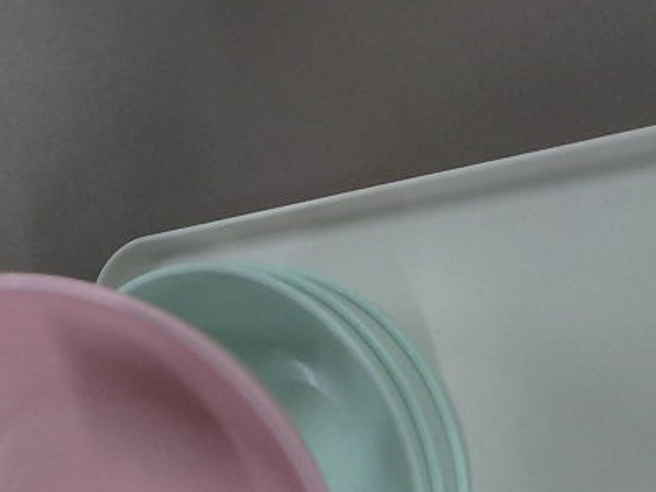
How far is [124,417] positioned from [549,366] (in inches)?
5.76

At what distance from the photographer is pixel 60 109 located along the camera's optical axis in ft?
1.23

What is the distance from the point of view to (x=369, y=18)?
11.98 inches

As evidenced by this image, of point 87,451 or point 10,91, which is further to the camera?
point 10,91

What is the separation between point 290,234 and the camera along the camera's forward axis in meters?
0.31

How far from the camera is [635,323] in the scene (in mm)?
257

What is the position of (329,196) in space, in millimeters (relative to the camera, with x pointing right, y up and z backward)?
(1, 20, -306)

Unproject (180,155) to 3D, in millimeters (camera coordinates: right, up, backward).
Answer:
(-67, 41, -340)

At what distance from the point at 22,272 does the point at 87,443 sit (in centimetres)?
20.6

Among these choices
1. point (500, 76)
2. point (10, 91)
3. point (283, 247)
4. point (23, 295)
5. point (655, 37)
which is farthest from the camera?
point (10, 91)

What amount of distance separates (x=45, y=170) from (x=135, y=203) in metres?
0.06

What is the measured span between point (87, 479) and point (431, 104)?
18.0 cm

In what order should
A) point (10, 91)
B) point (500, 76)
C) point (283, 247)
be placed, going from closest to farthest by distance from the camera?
point (500, 76) → point (283, 247) → point (10, 91)

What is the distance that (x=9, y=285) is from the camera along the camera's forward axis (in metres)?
0.18

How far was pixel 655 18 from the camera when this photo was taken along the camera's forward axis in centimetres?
26.0

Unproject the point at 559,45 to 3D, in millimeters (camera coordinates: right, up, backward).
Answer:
(83, 72, -273)

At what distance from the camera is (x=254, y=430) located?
0.20 metres

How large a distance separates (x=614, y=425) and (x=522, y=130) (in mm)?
104

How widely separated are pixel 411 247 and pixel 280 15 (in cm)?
11.7

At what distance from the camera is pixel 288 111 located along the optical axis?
318mm

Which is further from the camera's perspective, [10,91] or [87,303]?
[10,91]

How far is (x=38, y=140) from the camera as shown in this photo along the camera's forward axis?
37.8 cm
